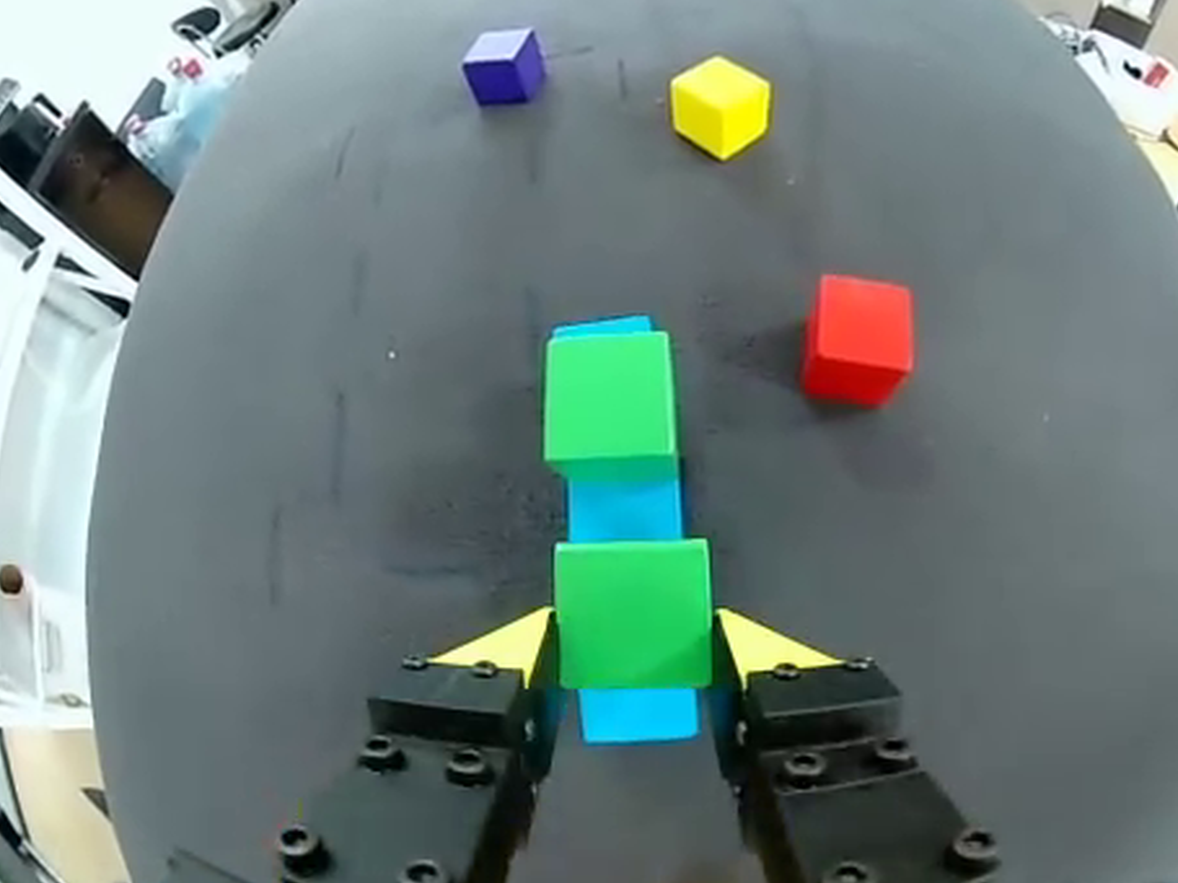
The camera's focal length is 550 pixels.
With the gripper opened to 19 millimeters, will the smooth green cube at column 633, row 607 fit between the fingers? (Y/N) N.
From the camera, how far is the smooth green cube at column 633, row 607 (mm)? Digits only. 102
